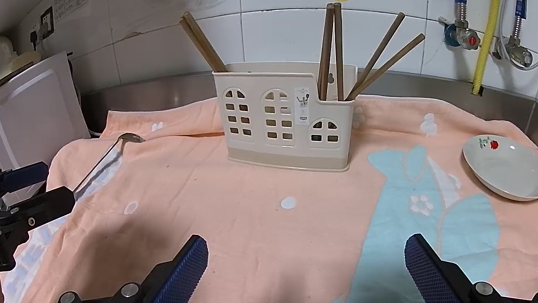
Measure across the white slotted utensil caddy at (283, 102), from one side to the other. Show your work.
True size ≈ 15.6 cm
Opposite edges: (283, 62), (283, 167)
Apparent size = 167 − 62 = 105 px
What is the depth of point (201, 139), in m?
0.443
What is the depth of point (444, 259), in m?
0.230
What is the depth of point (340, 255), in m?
0.247
